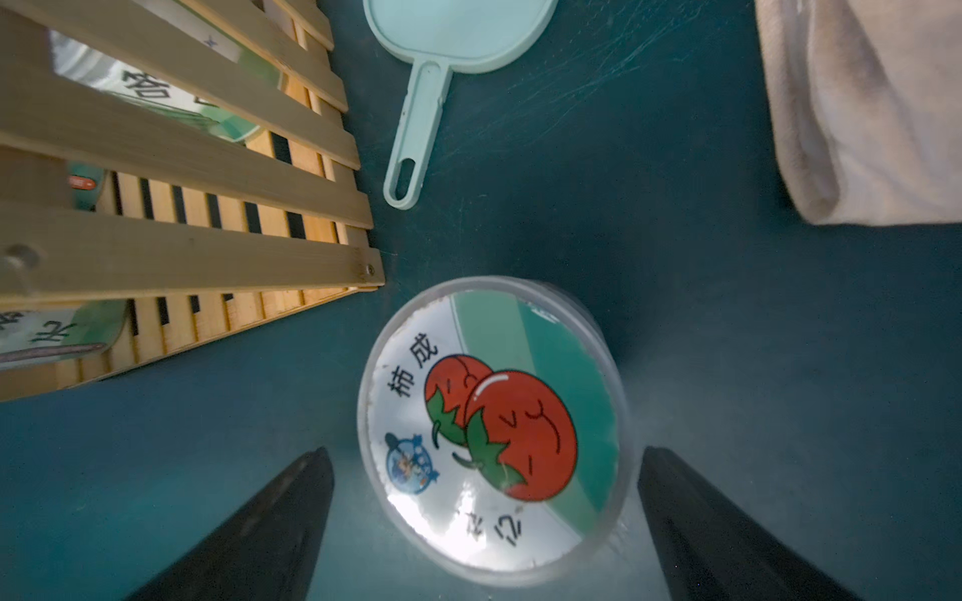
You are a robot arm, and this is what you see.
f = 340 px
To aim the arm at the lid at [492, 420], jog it 3mm to the right and 10mm up.
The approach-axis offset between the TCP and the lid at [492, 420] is 9mm.
